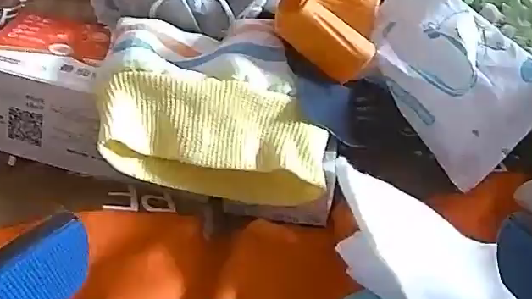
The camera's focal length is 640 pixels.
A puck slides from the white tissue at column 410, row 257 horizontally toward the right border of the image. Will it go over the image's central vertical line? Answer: No.
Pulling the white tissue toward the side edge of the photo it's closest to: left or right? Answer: Right.
